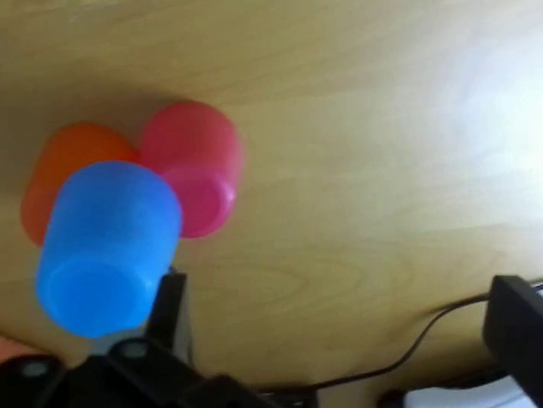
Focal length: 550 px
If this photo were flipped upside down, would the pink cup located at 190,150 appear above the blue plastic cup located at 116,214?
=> No
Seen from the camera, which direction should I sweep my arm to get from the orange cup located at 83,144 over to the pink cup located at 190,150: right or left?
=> Right
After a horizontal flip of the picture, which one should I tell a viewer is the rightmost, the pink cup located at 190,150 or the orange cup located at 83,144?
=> The orange cup
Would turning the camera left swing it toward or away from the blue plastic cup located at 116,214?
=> Toward
